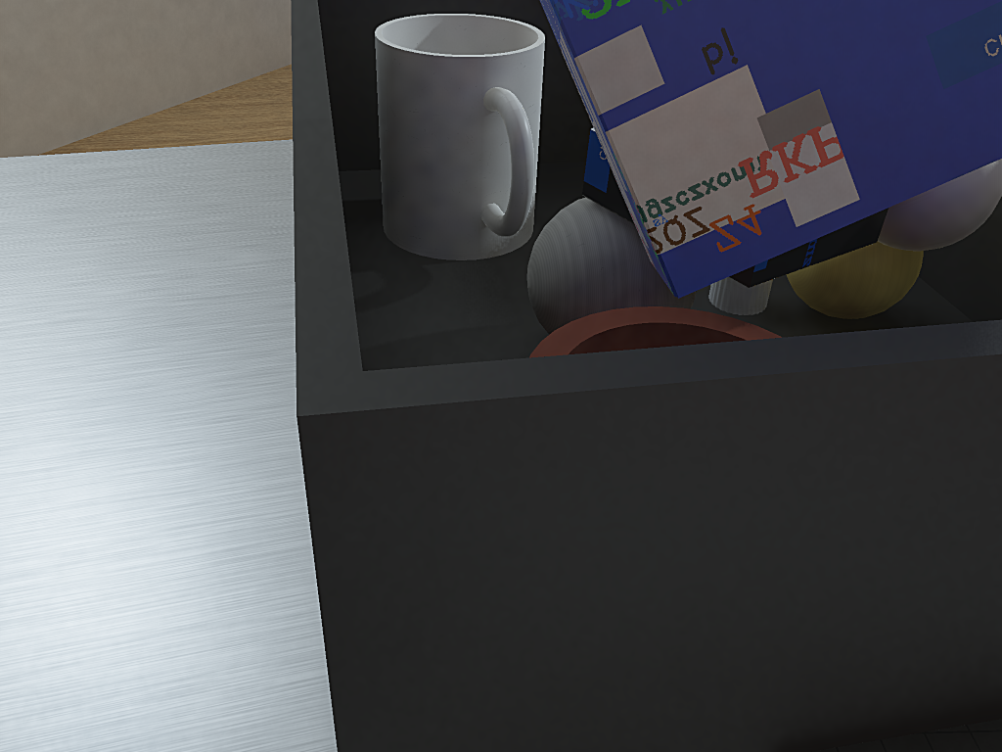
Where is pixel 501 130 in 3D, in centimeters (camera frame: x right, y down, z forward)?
(0.0, -11.1, 39.8)

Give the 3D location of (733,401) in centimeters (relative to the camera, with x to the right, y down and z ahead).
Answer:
(3.9, 0.4, 14.9)

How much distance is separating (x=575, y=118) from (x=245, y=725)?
0.40m

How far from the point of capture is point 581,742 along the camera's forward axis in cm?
20.0

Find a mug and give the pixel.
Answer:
(459,132)

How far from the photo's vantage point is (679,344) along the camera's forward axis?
0.980 feet

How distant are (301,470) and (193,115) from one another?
3.25 meters

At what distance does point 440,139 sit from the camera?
15.56 inches

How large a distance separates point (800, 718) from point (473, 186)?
27.3 cm

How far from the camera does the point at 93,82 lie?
2957mm

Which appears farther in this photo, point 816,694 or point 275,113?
point 275,113

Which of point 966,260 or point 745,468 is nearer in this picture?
point 745,468

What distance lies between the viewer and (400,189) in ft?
1.38

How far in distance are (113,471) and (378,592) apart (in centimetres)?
18.0

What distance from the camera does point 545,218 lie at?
0.47 meters

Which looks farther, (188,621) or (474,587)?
(188,621)

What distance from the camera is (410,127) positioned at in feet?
1.30

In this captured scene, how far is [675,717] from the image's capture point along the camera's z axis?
7.94 inches
